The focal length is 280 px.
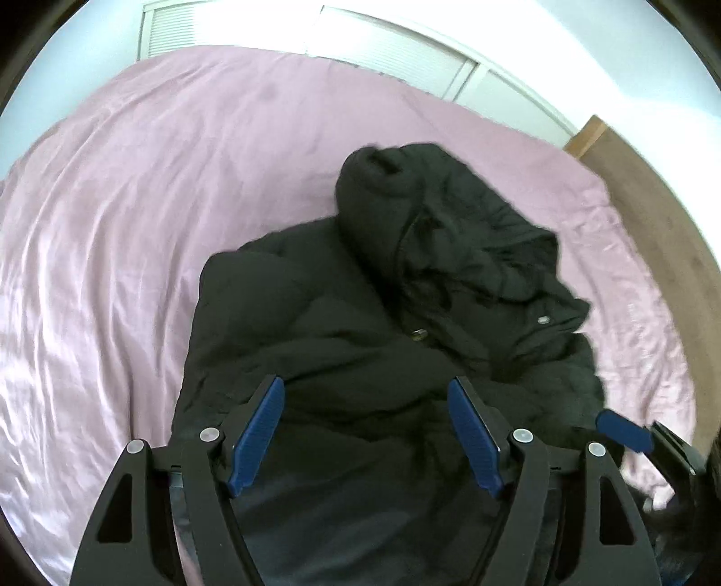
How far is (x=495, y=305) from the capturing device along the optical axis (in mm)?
325

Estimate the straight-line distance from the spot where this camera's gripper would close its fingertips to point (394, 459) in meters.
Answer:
0.057

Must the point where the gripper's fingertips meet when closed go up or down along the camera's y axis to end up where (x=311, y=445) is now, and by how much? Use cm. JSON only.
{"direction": "down", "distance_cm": 4.0}

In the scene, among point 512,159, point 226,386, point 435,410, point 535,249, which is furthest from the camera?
point 512,159

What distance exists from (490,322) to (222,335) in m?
0.276

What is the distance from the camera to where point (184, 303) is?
20.7 cm

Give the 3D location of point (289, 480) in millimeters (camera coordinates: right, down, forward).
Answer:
(-39, 90, 121)

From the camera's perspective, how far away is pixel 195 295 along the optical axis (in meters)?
0.214

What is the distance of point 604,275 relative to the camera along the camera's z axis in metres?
0.567

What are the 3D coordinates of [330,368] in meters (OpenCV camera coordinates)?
(-0.020, 0.035, 0.157)

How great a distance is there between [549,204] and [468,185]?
1.383ft

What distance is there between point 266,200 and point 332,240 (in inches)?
4.90

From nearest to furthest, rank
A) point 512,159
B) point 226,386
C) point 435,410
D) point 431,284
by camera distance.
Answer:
point 226,386 → point 435,410 → point 431,284 → point 512,159

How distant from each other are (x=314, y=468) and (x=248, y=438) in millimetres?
72

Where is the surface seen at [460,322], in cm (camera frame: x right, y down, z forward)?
(9.7, 1.6, 27.4)

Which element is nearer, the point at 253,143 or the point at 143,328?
the point at 143,328

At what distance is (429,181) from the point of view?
14.99 inches

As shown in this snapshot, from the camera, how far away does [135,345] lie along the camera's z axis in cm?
17.1

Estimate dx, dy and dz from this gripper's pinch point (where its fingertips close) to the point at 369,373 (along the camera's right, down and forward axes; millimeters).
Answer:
(2, 4, 30)

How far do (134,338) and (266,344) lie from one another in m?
0.134

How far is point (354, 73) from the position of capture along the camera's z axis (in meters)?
0.620

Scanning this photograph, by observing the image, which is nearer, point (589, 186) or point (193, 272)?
point (193, 272)

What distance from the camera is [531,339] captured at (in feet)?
1.007

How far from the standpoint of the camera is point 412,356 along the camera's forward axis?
17.4 cm

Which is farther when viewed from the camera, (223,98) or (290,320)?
(223,98)

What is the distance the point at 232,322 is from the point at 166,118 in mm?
442

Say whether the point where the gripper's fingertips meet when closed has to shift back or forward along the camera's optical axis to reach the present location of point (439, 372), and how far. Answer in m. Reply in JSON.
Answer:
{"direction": "forward", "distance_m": 0.042}
